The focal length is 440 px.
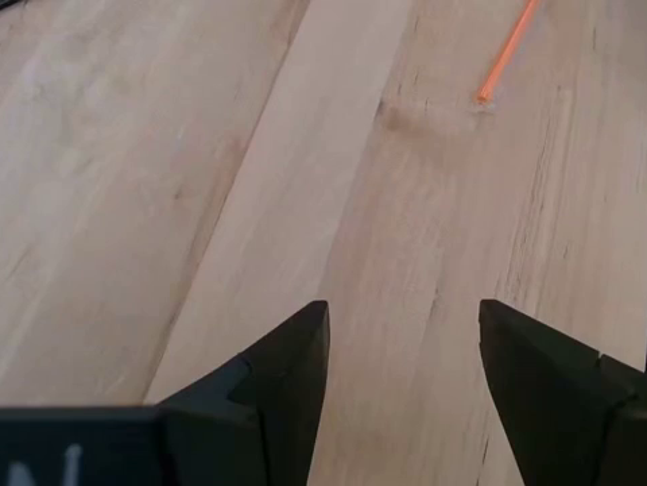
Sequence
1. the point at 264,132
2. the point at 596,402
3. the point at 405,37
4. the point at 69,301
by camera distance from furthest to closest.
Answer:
the point at 405,37 → the point at 264,132 → the point at 69,301 → the point at 596,402

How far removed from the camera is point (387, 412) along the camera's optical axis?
166 millimetres

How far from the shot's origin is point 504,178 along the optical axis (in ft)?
0.647

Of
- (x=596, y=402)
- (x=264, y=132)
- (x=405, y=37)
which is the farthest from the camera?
(x=405, y=37)

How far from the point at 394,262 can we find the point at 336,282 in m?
0.026

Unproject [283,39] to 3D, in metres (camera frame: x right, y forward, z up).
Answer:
(-0.018, 0.202, 0.092)

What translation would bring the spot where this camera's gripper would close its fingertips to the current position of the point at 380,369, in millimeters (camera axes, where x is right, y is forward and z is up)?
(1, 62, -30)

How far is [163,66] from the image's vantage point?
0.192 m

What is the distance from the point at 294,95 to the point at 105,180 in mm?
84

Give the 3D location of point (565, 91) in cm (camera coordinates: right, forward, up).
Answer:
(12.6, 21.4, 7.9)

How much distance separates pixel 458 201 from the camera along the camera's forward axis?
19.2 cm

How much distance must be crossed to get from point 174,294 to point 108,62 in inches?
4.00

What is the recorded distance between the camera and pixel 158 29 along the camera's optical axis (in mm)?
196

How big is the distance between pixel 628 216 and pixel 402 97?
12.6cm

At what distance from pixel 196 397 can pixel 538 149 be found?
199 mm

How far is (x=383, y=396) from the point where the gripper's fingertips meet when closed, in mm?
72

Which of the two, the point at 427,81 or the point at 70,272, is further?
the point at 427,81

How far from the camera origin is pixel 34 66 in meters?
0.186

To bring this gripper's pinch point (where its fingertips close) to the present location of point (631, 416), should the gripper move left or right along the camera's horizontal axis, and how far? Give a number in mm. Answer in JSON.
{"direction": "right", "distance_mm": 18}

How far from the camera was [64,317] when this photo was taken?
163 mm

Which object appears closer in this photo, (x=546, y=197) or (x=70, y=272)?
(x=70, y=272)

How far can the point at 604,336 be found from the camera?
18.4 centimetres

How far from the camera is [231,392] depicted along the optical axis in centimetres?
6.3

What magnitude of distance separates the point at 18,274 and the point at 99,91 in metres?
0.078

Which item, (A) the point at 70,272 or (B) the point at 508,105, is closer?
(A) the point at 70,272

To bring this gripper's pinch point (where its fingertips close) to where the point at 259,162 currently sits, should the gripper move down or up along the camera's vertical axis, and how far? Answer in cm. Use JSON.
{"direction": "up", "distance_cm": 5.3}

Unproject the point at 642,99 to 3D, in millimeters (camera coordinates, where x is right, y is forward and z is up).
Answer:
(173, 220, 78)
